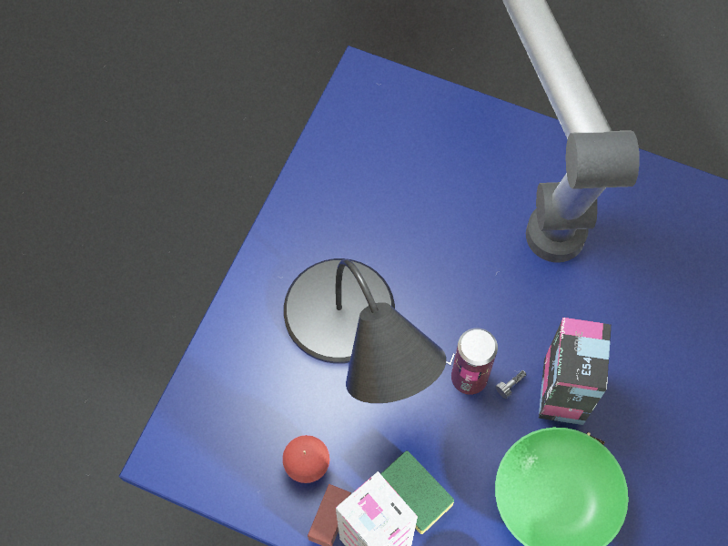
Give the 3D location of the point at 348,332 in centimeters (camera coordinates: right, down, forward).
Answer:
(-2.3, 8.6, 152.5)

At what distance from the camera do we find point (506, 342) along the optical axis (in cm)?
153.7

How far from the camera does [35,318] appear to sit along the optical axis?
2.219m

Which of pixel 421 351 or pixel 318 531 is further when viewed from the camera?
pixel 318 531

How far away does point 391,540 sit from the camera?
1.231 meters

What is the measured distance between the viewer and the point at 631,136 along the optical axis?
1.271 m

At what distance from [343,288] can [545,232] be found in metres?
0.311

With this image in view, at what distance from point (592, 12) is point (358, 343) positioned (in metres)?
1.552

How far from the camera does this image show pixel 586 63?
2.479 metres

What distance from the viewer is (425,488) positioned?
1.421 m

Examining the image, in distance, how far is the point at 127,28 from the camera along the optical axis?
8.288ft

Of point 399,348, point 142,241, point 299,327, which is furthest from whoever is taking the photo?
point 142,241

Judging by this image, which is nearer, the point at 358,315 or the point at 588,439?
the point at 588,439

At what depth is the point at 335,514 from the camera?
139.9 centimetres

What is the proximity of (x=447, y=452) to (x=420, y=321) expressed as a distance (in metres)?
0.200

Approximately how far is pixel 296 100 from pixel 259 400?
1104 millimetres

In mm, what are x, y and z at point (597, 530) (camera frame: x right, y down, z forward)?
(312, 344, 1407)
